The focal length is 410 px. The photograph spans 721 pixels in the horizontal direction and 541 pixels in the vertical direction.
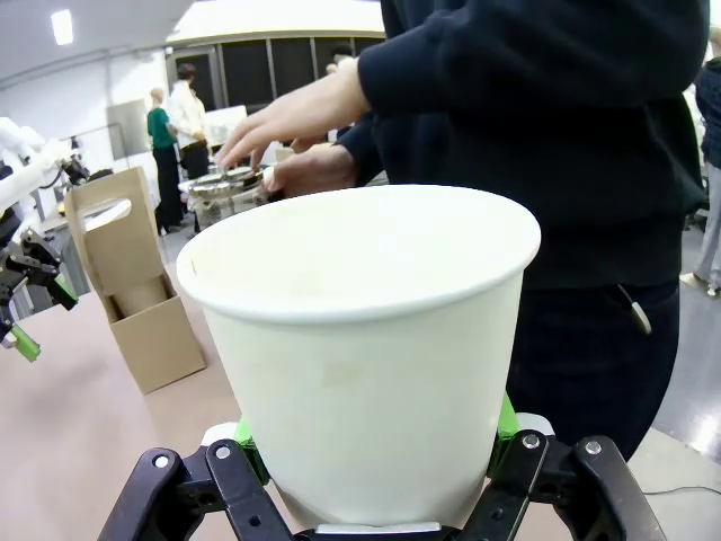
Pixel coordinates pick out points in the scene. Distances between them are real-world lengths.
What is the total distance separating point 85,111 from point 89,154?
0.64 meters

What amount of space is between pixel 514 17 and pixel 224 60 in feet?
20.31

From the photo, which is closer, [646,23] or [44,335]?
[646,23]

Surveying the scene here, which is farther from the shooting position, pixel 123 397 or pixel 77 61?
pixel 77 61

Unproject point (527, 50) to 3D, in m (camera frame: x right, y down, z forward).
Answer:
(0.102, -0.140, 0.208)

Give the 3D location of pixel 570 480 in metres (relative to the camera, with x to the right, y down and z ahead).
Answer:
(0.051, 0.048, 0.082)

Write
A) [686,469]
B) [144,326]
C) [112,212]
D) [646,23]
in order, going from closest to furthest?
[646,23] → [144,326] → [112,212] → [686,469]

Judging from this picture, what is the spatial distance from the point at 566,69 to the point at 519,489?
0.760ft

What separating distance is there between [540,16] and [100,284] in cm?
48.6

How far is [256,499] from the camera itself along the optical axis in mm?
77

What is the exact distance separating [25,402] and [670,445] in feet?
5.90

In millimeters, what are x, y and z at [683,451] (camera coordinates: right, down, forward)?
(1186, 628, 1071)

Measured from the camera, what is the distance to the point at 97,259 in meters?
0.40

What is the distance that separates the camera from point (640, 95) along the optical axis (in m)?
0.20

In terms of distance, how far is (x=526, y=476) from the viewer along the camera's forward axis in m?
0.08

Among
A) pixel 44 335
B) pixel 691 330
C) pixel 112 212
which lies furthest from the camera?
pixel 691 330

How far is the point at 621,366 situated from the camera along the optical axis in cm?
30.9

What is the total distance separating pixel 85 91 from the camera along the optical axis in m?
4.35

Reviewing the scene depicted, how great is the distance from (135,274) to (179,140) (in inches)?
144.37

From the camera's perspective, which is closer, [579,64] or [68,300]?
[579,64]

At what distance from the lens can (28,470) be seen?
0.28m

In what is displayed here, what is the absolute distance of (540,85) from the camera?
0.719ft

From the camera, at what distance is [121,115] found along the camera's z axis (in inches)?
189.86
